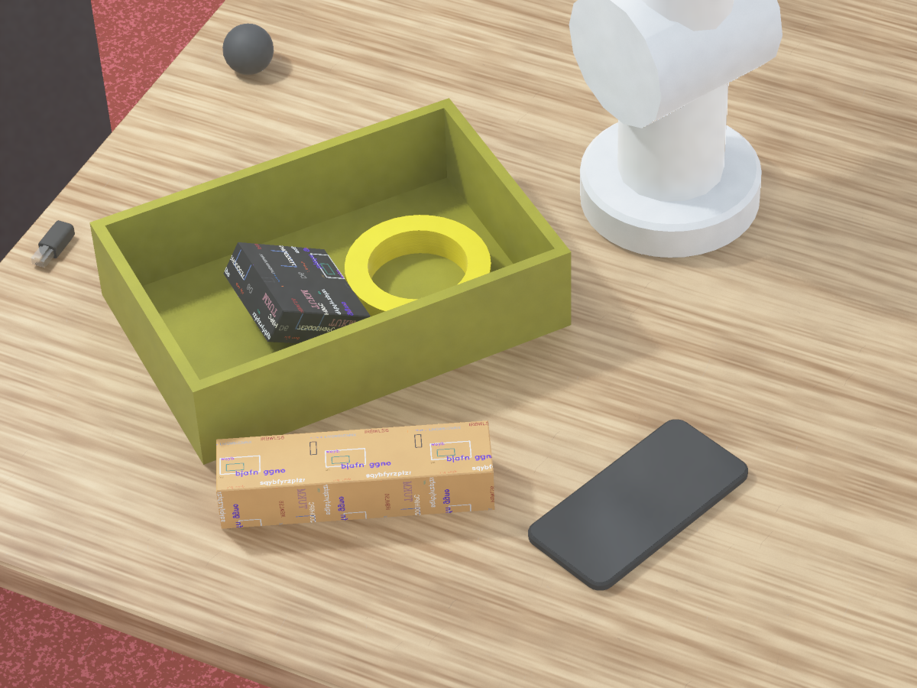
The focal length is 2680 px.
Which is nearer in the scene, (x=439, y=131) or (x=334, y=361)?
(x=334, y=361)

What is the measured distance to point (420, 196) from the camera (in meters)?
2.120

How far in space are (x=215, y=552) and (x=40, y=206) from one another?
105.4 cm

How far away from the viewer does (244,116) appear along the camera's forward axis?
2200mm

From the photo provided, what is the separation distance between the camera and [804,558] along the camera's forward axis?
184.8 cm

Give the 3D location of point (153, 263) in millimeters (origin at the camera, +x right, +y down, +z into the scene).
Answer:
(-232, -61, 2047)

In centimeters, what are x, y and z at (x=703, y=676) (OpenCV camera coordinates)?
(16.2, 22.0, 177.9)

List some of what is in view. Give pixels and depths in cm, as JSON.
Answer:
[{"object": "phone", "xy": [637, 504], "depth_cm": 187.7}, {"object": "plug", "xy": [53, 243], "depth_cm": 207.9}]

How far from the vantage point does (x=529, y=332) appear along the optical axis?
2.000m

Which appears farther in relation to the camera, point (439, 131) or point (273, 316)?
point (439, 131)

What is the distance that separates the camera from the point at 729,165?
6.844 feet

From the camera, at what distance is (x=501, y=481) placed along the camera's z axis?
1907mm

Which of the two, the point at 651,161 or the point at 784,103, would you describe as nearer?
the point at 651,161

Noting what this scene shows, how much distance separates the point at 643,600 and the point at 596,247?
0.353 m

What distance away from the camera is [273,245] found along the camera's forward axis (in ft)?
6.604

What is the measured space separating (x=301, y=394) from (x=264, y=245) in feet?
0.458

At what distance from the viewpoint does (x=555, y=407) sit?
195.7 cm

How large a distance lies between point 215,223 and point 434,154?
0.611ft
